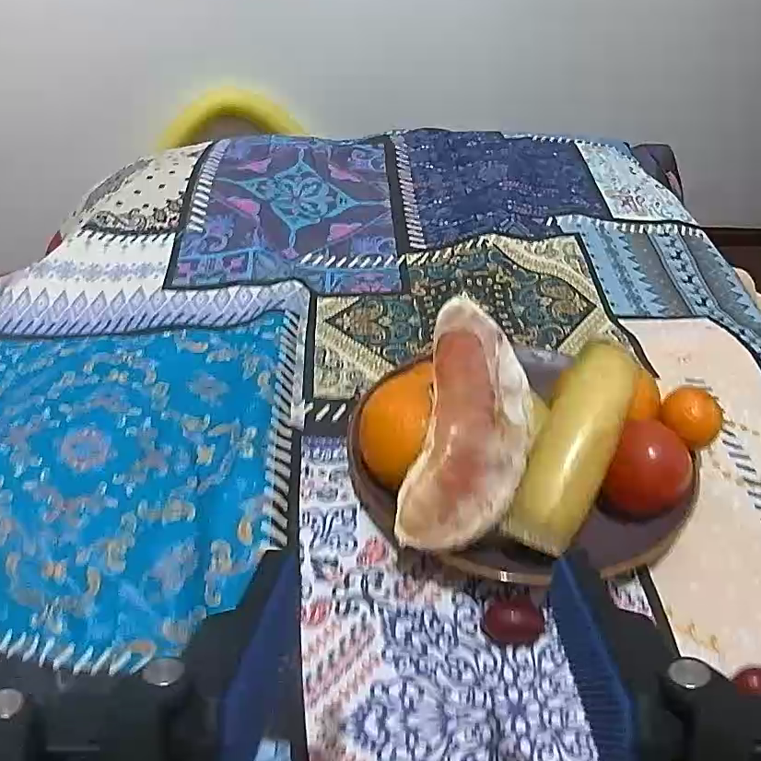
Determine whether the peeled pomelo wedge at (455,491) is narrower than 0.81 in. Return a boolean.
False

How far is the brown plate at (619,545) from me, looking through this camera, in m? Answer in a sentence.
Along the camera's viewing axis, the brown plate at (619,545) is 0.257 m out.

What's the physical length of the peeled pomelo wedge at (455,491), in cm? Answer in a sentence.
Judging from the image, the peeled pomelo wedge at (455,491) is about 9.9 cm long.

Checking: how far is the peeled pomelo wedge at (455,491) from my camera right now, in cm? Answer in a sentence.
Seen from the camera, the peeled pomelo wedge at (455,491) lies at a depth of 23.9 cm.

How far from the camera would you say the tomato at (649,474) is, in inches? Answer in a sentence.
From the lens, the tomato at (649,474) is about 10.3 in away.

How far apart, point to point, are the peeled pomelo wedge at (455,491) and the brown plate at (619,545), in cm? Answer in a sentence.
The segment joining the peeled pomelo wedge at (455,491) and the brown plate at (619,545) has a length of 8.7 cm.

